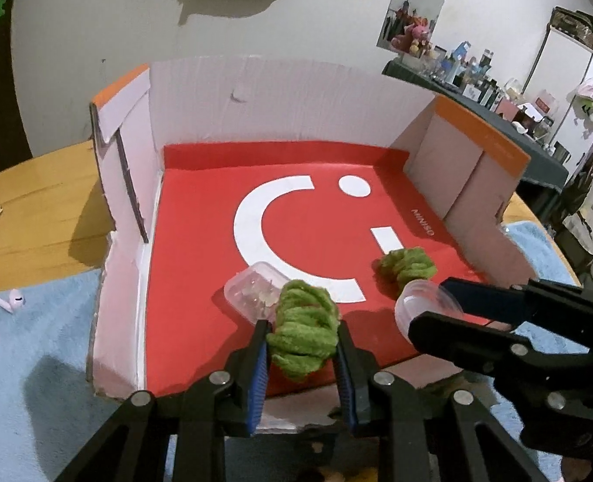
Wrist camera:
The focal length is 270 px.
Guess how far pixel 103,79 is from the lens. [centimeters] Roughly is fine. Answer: 78 cm
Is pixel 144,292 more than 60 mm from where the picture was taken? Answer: Yes
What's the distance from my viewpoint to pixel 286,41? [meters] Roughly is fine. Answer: 0.92 m
